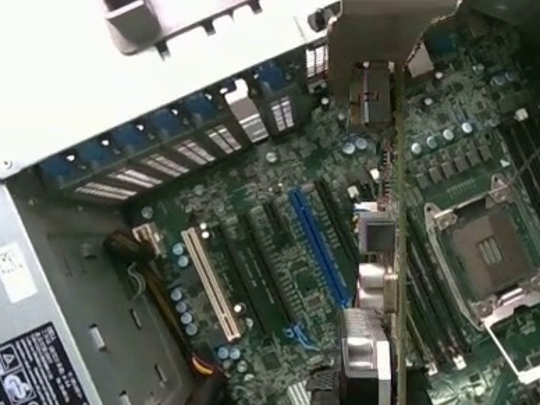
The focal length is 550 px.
**Question:** If I'm looking through this camera, how far away is pixel (x=457, y=91)?
**Answer:** 40.5 cm

**Question:** Need the closer of pixel (x=419, y=400) and pixel (x=233, y=53) to the camera.
**Answer:** pixel (x=419, y=400)

**Question:** Which has more distance from the camera: pixel (x=138, y=343) or pixel (x=482, y=191)?
**Answer:** pixel (x=482, y=191)

**Question:** In this picture, how far from the camera is pixel (x=177, y=169)?
**Answer:** 38.2 cm

**Question:** Camera-to-pixel (x=337, y=145) range?
**Answer:** 41.0 cm

**Question:** What's the length of the vector from pixel (x=177, y=169) to pixel (x=457, y=91)?
**Answer:** 21.4 cm

**Question:** What's the distance between pixel (x=337, y=145) and pixel (x=233, y=53)?
**Answer:** 16.1 cm

